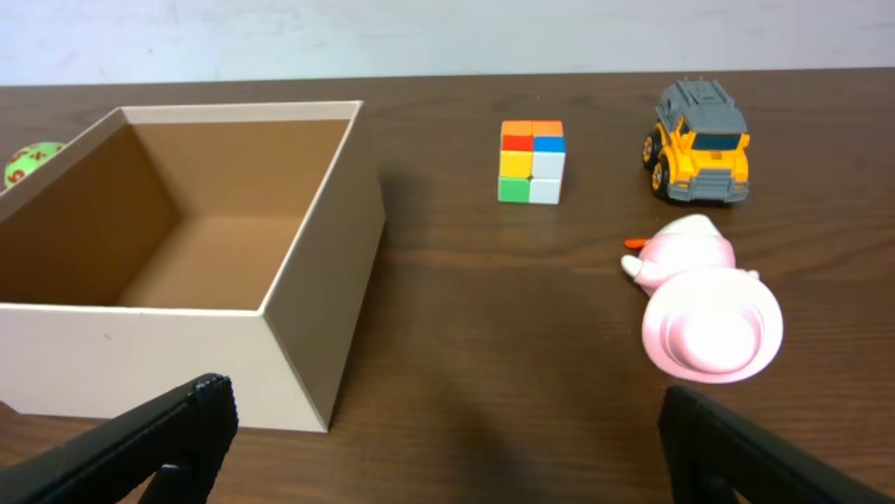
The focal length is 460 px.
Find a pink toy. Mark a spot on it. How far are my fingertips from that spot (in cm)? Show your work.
Where the fingertips would meet: pixel (442, 416), depth ≈ 9.5 cm
Pink toy: pixel (713, 319), depth ≈ 22.2 cm
Forward = object depth - fingertip depth = 22.2 - 9.5 = 12.7 cm
Right of the fingertips ≈ 13.3 cm
Down from the fingertips ≈ -0.1 cm
Straight-line distance = √(forward² + right² + down²) = √(12.7² + 13.3² + (-0.1)²) = 18.4 cm
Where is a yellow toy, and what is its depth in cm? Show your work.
Position in the image: (697, 139)
Edge pixels: (647, 139), (749, 142)
Span in pixels = √((749 - 647)² + (142 - 139)²) = 102 px
True span ≈ 7.9 cm
Depth = focal length · true span / span in pixels = 460 · 7.9 / 102 = 35.6 cm
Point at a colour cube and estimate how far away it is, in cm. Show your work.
Position in the image: (533, 140)
Edge pixels: (530, 201), (533, 120)
Span in pixels = √((533 - 530)² + (201 - 120)²) = 81 px
True span ≈ 6.6 cm
Depth = focal length · true span / span in pixels = 460 · 6.6 / 81 = 37.5 cm
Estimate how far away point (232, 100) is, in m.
0.564
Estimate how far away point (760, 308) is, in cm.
22.2
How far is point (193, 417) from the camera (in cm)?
8.3
